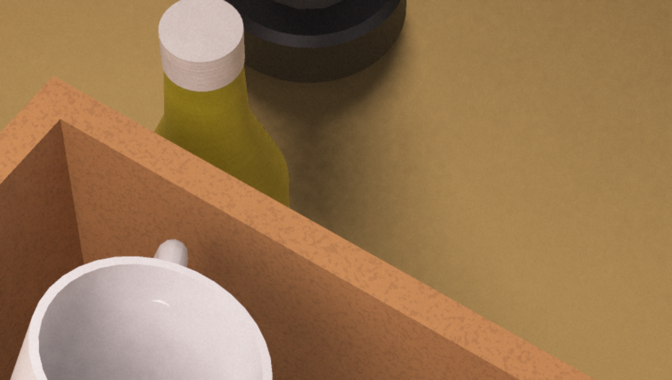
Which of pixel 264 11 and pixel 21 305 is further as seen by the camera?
pixel 264 11

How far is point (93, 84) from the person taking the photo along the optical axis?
1.05 m

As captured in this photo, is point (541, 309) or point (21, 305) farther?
point (541, 309)

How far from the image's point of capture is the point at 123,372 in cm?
72.8

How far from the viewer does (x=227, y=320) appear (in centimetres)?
69.1

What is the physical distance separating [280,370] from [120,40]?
304mm

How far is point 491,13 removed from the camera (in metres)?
1.07

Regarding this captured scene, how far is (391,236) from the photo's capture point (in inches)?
39.41

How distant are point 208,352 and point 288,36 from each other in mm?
342

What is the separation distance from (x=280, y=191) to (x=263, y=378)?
18.0 cm

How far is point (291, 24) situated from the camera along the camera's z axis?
1.03 metres

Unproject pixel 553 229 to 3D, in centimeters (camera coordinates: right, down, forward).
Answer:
(10.0, 1.8, 100.4)

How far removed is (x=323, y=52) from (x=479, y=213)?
0.346 feet

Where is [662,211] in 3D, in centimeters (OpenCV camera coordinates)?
(15.0, 1.0, 101.0)

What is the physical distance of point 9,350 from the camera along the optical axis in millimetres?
821

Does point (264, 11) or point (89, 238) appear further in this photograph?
point (264, 11)

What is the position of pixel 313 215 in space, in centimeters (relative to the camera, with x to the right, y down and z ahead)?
(-1.0, 1.2, 100.7)

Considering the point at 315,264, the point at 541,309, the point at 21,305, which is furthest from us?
the point at 541,309

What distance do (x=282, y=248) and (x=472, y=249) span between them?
27.2cm

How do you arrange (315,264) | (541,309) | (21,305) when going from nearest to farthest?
(315,264)
(21,305)
(541,309)

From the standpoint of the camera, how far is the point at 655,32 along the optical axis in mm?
1069

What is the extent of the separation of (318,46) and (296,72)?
22 mm

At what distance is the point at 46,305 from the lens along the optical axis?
66.4cm
